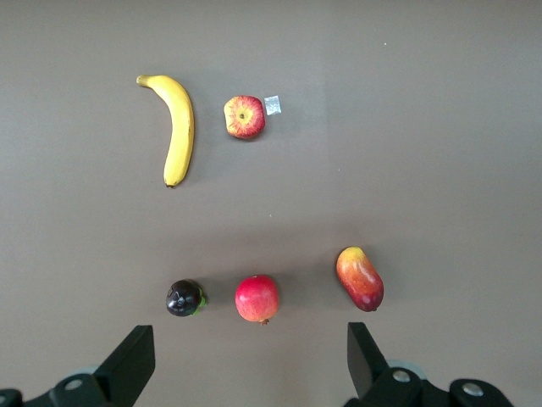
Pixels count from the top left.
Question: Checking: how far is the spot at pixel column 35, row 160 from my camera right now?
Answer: 57.5 cm.

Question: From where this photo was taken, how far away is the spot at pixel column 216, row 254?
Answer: 60.3 cm.

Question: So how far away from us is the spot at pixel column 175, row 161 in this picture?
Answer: 55.0 cm.

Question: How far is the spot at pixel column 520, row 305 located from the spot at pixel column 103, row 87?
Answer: 86.0 cm.

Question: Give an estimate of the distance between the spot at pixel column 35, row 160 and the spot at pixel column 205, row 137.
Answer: 30.4 cm.

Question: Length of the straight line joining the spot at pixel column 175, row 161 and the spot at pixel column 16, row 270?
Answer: 37.3 cm.

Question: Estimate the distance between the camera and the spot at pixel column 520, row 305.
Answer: 62.2 cm.

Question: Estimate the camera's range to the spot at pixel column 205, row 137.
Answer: 57.2 cm.

